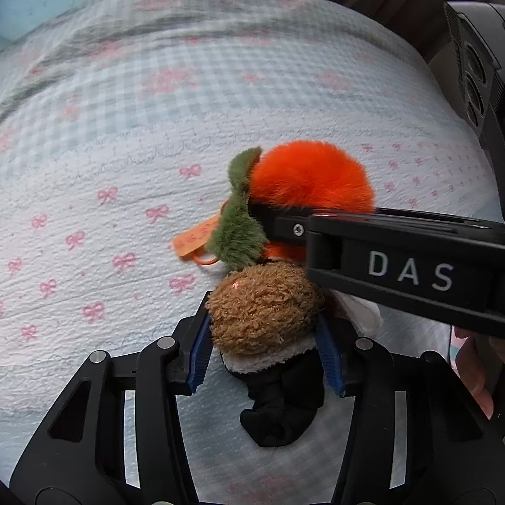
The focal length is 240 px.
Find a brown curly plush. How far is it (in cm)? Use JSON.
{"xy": [264, 307], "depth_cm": 9.5}
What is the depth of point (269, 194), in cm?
10.9
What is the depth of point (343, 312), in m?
0.110
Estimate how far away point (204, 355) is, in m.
0.084
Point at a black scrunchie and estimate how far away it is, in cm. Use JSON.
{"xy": [286, 391], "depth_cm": 11.7}
